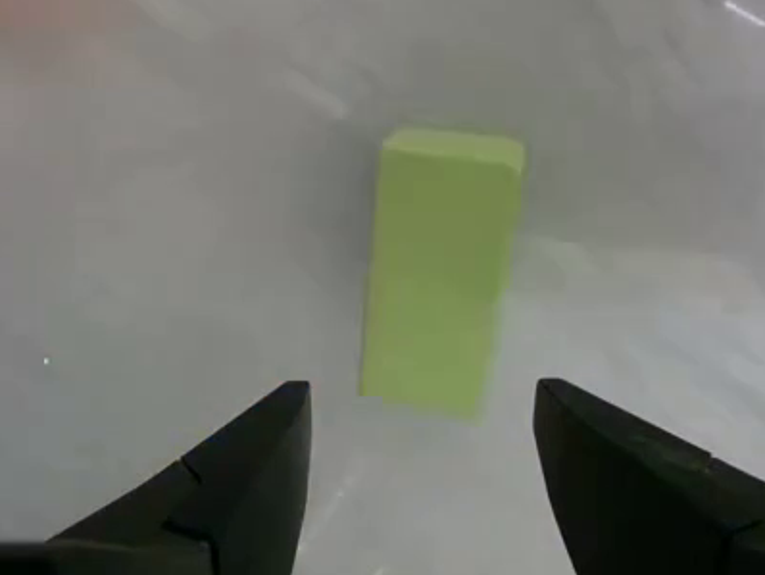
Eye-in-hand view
[INFO] Hand cam up/down from the gripper axis for the small yellow-green block: up
[INFO] end effector approach offset of the small yellow-green block: 0.036 m
